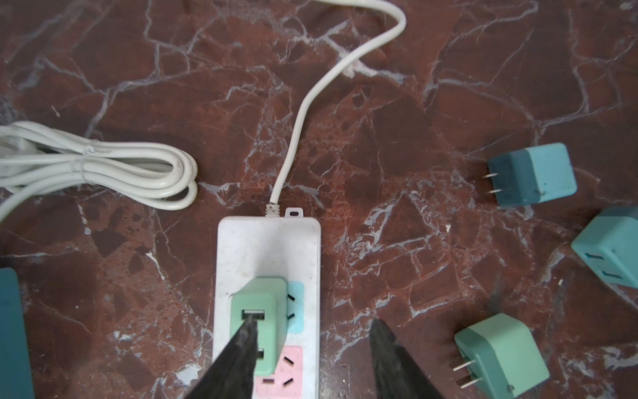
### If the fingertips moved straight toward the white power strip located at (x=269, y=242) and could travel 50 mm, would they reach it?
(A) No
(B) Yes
A

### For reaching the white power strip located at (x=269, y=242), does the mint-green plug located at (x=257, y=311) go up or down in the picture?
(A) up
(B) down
A

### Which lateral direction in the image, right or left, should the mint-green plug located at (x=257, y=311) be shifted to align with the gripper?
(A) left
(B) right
B

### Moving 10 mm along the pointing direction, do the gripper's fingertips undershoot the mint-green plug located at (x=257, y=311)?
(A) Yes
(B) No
A

